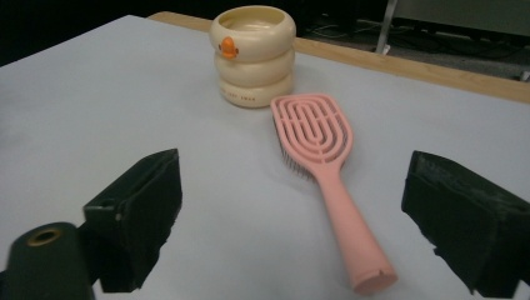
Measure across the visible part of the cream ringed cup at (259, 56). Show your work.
Physical size ≈ 9.6 cm
Edges: (214, 56), (294, 56)
Apparent size = 294 - 214 = 80 px
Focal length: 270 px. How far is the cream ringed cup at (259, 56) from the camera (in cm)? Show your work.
Distance = focal length × physical size / apparent size = 270 × 9.6 / 80 = 32.4 cm
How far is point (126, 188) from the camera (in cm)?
6.8
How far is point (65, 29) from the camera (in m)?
0.71
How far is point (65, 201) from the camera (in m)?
0.26
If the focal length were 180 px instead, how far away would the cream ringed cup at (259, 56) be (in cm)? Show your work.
Distance = focal length × physical size / apparent size = 180 × 9.6 / 80 = 21.6 cm
